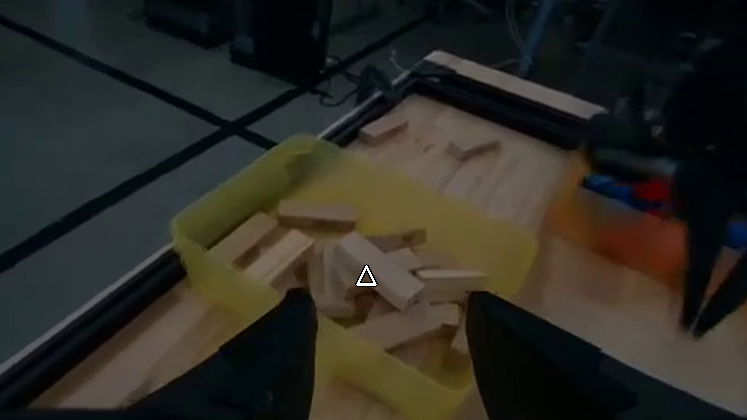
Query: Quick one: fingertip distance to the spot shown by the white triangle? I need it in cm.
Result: 26.9 cm
